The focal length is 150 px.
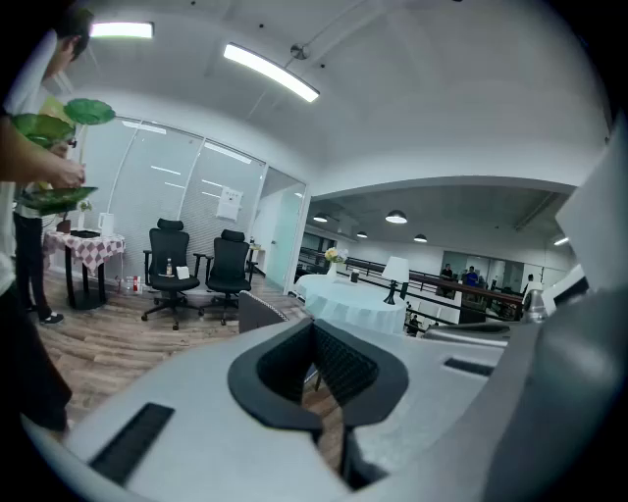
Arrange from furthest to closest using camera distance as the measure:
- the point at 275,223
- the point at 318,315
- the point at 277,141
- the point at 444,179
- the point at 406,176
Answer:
the point at 275,223, the point at 277,141, the point at 406,176, the point at 444,179, the point at 318,315

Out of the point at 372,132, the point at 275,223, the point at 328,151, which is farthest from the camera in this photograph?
the point at 275,223

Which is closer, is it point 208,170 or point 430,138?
point 430,138

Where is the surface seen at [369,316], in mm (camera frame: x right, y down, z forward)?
(361, 433, 870)

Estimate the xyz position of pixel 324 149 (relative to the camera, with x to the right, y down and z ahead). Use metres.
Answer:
(0.265, -2.369, 3.131)

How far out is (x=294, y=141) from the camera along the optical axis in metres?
2.621

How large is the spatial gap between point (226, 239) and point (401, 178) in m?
2.601

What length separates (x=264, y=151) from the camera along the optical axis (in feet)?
7.512

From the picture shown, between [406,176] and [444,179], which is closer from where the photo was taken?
[444,179]

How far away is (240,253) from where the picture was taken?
6.737 ft

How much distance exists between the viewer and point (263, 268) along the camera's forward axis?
408.5 centimetres

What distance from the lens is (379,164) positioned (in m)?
2.000

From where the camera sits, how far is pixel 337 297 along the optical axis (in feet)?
3.294

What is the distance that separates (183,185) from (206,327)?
1881 millimetres

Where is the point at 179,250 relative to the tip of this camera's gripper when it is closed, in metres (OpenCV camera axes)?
(-1.690, -0.034, 1.378)

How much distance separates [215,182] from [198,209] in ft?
1.542

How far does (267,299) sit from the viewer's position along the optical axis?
8.239ft

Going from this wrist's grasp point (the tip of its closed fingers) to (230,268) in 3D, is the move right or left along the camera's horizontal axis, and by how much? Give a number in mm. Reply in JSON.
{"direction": "left", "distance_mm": 1171}

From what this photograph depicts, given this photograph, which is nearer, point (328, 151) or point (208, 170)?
point (208, 170)

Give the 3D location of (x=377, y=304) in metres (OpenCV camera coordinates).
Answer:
(0.470, 0.408, 1.000)

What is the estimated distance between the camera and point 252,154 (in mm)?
2152

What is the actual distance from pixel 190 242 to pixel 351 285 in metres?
2.178

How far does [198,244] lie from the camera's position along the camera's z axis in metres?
1.810

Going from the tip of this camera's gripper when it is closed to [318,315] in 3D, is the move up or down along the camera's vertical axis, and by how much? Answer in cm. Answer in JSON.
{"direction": "down", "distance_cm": 41.0}

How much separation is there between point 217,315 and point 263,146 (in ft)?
9.068

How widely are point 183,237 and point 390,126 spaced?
3514mm

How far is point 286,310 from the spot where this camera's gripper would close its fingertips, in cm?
237.0
